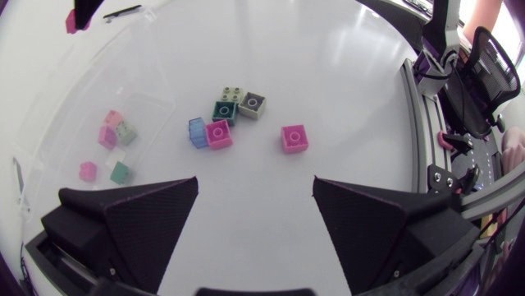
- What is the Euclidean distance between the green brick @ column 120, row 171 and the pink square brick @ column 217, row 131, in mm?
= 162
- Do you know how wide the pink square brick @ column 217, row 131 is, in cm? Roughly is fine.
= 3
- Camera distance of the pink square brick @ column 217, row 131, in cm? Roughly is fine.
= 26
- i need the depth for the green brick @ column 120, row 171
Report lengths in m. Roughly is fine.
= 0.22
